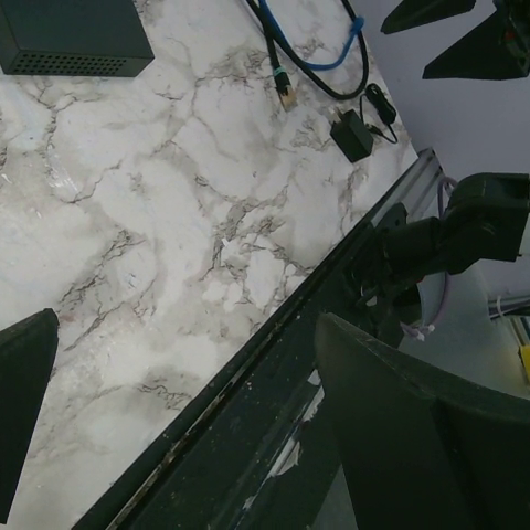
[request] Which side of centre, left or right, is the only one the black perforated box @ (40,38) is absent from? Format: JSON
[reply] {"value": "right"}
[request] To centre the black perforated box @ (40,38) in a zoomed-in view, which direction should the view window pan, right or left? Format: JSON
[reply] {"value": "left"}
